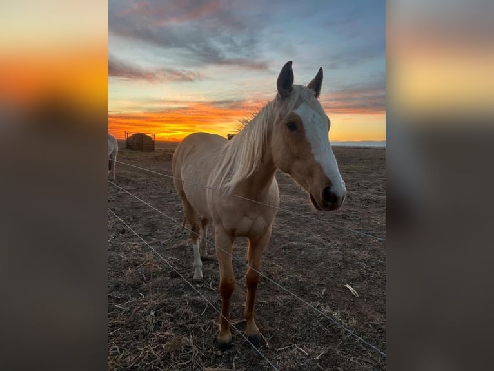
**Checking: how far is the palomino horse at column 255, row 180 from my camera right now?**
2.17 meters.

